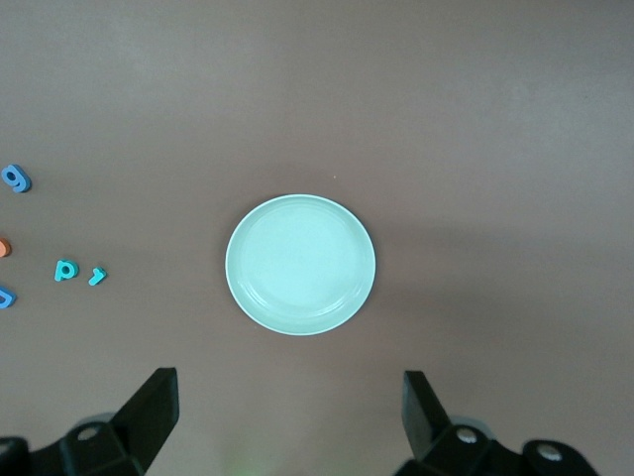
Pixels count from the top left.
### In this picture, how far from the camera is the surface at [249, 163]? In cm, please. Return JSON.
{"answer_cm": 49.6}

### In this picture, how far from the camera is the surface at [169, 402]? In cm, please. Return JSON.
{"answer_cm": 14.4}

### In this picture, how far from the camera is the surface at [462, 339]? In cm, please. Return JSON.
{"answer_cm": 57.0}

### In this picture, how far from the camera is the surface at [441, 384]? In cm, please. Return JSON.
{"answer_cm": 59.0}

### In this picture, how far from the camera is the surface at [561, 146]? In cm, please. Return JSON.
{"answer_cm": 49.6}

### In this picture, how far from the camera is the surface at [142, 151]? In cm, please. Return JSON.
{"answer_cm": 49.0}

